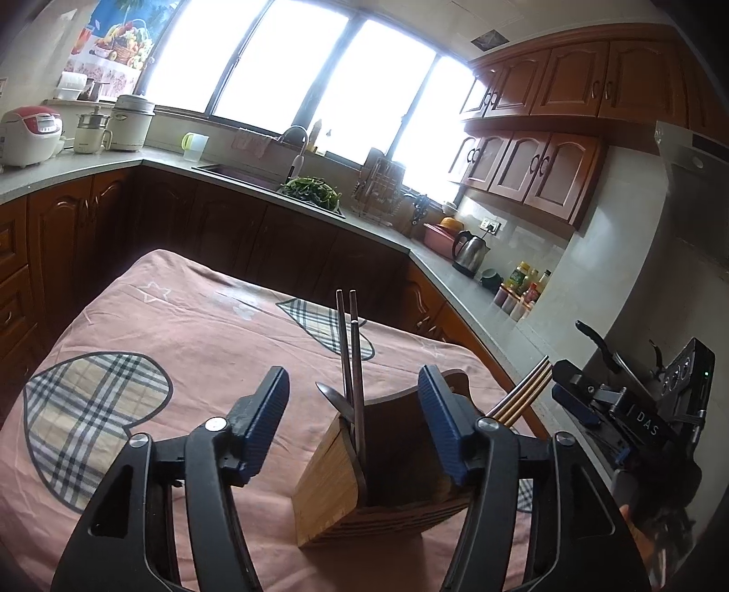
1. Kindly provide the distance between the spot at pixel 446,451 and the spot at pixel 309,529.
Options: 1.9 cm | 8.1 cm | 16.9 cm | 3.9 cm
16.9 cm
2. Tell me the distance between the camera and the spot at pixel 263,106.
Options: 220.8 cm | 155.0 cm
155.0 cm
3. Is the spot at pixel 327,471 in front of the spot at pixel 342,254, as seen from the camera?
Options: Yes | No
Yes
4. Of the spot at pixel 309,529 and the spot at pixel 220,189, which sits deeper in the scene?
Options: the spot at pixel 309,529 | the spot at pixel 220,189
the spot at pixel 220,189
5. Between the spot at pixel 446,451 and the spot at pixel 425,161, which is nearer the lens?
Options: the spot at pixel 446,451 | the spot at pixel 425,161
the spot at pixel 446,451
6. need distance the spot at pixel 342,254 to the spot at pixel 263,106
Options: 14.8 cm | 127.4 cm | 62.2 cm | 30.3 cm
127.4 cm
